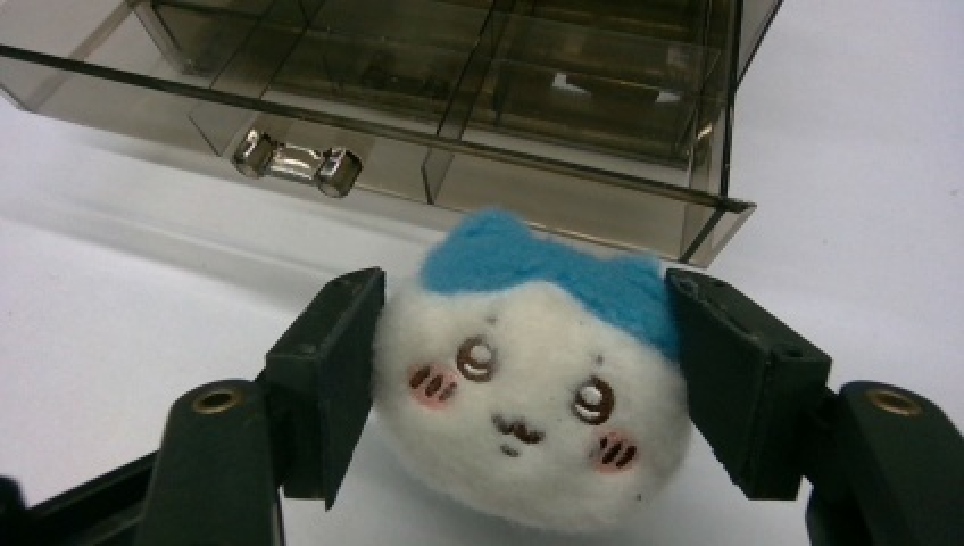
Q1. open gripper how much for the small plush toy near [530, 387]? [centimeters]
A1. It's about 5.2 cm across.

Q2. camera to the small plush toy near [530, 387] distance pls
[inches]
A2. Roughly 2.8 in from the viewpoint.

